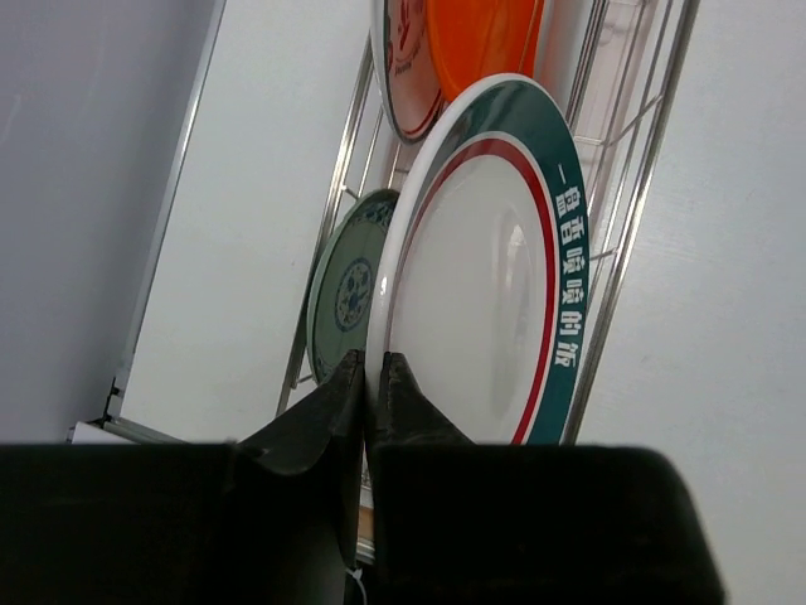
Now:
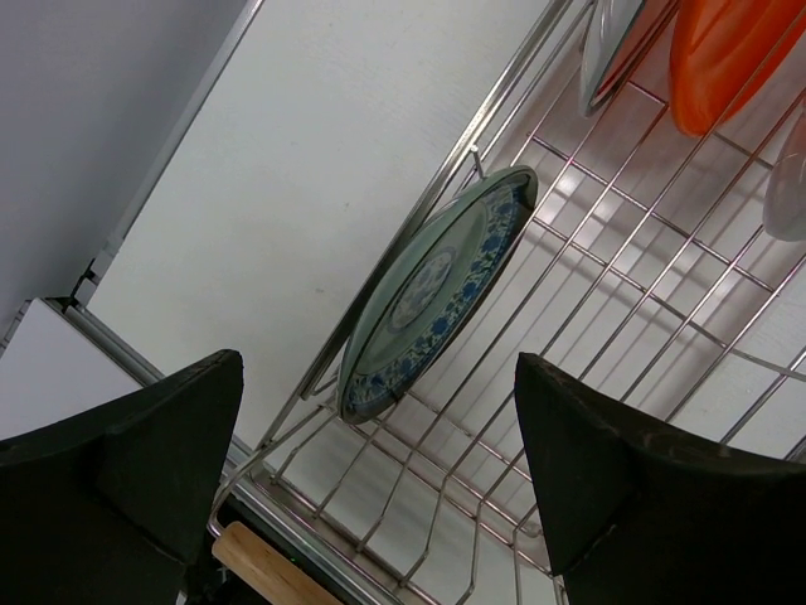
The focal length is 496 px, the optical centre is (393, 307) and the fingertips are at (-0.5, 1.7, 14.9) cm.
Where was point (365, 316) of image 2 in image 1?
[310, 326]
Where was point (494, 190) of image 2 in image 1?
[366, 208]
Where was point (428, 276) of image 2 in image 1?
[354, 283]
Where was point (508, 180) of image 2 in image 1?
[375, 200]
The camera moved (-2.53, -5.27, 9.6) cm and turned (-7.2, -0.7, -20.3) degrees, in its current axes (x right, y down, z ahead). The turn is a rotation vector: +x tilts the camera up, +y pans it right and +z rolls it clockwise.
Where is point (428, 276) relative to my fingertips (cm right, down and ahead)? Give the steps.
Match in image 1: (354, 283)
Lens distortion: small
Without the rotation = (354, 283) rotated by (7.2, 0.7, 20.3) degrees = (381, 210)
Disparity in y = 210 - 276 = -66 px
Pixels from centre = 210 - 307 = -97 px
Depth = (focal length * move down - pixels from centre * move ahead) / disparity = (496 * (-5.27) - (-97) * 9.6) / (-66) = (-2613.92 - (-931.2)) / (-66) = -1682.72 / (-66) = 25.5 cm
Right of the camera = (x - centre x) * depth / focal length = (428 - 393) * 25.5 / 496 = 1.8 cm
Down from the camera = (y - centre y) * depth / focal length = (276 - 307) * 25.5 / 496 = -1.6 cm
From the fingertips = (right, down, depth) - fingertips = (1.8, -1.6, 25.5) - (-0.5, 1.7, 14.9) = (2.3, -3.3, 10.6) cm
Between the fingers? no
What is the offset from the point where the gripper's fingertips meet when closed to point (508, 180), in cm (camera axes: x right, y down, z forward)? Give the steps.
Match in image 1: (375, 200)
Lens distortion: small
Without the rotation = (375, 200) rotated by (7.2, 0.7, 20.3) degrees = (431, 135)
Disparity in x = 431 - 508 = -77 px
Pixels from centre = 431 - 393 = 38 px
Depth = (focal length * move right - pixels from centre * move ahead) / disparity = (496 * (-2.53) - 38 * 9.6) / (-77) = (-1254.88 - 364.8) / (-77) = -1619.68 / (-77) = 21.0 cm
Right of the camera = (x - centre x) * depth / focal length = (508 - 393) * 21.0 / 496 = 4.9 cm
Down from the camera = (y - centre y) * depth / focal length = (180 - 307) * 21.0 / 496 = -5.4 cm
From the fingertips = (right, down, depth) - fingertips = (4.9, -5.4, 21.0) - (-0.5, 1.7, 14.9) = (5.4, -7.1, 6.1) cm
Between the fingers? no
